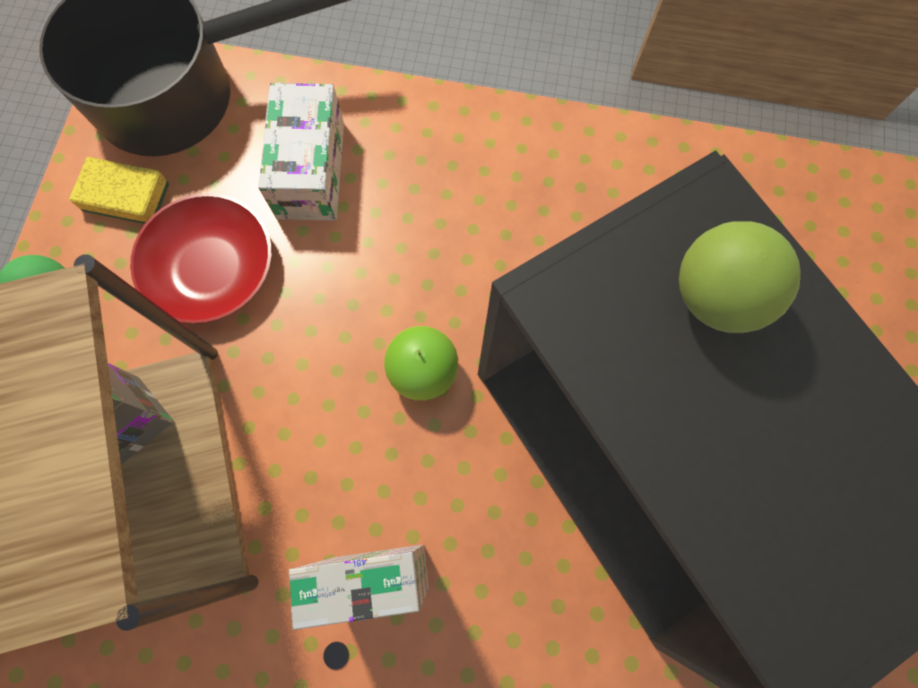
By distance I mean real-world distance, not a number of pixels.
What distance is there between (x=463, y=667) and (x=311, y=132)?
55.5cm

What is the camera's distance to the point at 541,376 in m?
0.67

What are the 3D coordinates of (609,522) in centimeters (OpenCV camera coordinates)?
(14.7, 17.5, 62.9)

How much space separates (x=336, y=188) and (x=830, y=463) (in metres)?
0.55

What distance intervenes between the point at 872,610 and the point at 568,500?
0.971 ft

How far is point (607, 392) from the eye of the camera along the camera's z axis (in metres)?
0.40

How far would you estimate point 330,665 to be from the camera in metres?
0.60

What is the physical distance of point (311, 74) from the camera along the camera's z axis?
779 millimetres

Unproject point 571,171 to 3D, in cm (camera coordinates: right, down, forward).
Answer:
(13.0, -20.0, 74.6)

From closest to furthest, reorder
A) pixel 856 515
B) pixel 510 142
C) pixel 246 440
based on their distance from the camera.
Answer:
1. pixel 856 515
2. pixel 246 440
3. pixel 510 142

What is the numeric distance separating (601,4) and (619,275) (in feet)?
5.77

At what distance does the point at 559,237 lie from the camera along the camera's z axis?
0.72 meters

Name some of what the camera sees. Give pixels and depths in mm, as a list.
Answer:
- ball (740,277): 356 mm
- box (359,587): 449 mm

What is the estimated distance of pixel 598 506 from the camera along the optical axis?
2.077 feet

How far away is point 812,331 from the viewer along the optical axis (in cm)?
41.3

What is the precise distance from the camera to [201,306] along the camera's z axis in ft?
2.26

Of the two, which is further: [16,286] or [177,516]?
[177,516]
